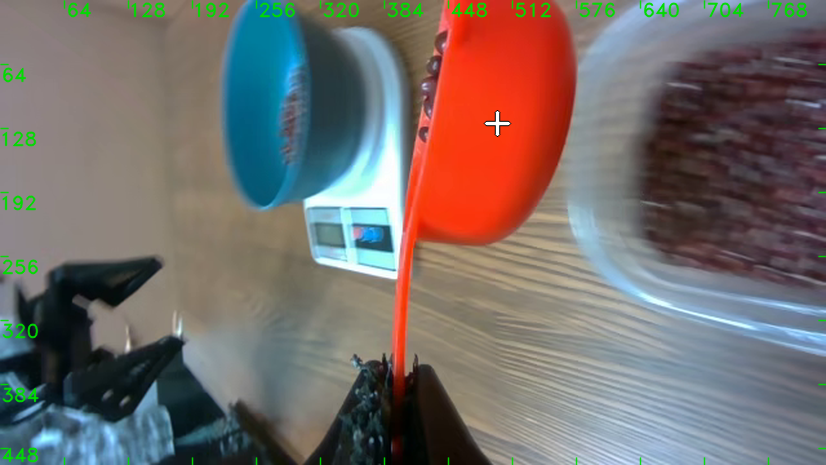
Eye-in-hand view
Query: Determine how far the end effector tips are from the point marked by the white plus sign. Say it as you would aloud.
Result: Sixty-one millimetres.
